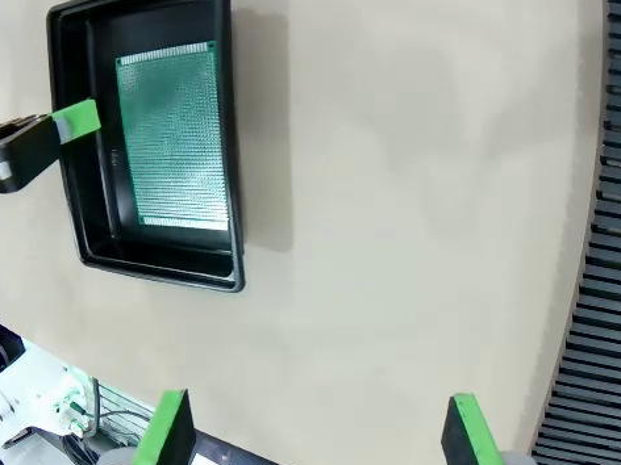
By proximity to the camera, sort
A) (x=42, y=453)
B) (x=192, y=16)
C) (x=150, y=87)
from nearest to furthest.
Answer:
(x=192, y=16), (x=150, y=87), (x=42, y=453)

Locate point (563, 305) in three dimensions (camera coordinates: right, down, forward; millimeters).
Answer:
(137, 37, 228)

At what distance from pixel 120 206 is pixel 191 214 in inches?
2.52

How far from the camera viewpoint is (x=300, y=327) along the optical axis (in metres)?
0.317

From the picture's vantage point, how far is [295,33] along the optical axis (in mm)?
247

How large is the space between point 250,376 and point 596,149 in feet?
0.954

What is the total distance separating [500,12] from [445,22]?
0.092 ft

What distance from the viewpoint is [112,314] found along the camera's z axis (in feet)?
1.378

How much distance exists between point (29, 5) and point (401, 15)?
33.4 centimetres

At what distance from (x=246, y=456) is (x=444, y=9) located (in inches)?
23.92

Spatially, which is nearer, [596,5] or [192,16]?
[596,5]

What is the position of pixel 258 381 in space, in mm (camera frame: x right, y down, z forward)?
(-41, 117, 355)

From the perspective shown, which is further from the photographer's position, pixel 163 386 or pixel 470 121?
pixel 163 386

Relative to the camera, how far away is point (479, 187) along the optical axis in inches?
9.10

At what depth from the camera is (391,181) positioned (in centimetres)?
25.3

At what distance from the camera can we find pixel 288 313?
0.317 m

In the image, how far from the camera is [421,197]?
0.248 meters

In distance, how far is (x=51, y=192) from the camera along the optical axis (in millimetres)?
403

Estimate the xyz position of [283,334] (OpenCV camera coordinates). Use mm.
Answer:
(-19, 71, 326)

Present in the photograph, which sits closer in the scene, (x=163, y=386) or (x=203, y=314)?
(x=203, y=314)

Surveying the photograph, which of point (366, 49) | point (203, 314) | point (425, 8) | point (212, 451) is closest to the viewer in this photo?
point (425, 8)

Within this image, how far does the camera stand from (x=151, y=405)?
0.445 metres

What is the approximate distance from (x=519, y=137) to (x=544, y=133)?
0.042 ft
